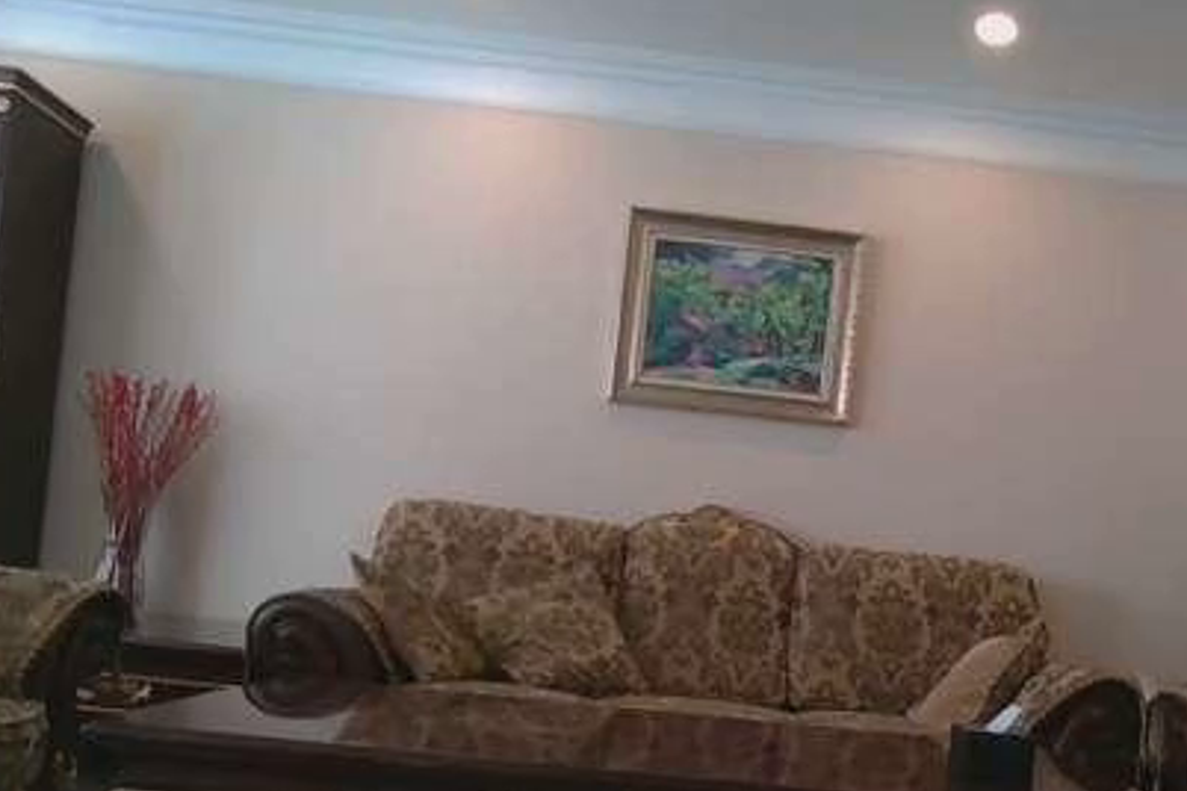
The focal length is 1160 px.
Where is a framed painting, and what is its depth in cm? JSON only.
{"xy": [736, 311], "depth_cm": 385.7}
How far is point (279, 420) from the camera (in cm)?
378.9
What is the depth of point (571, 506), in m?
3.832
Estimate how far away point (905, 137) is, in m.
3.911
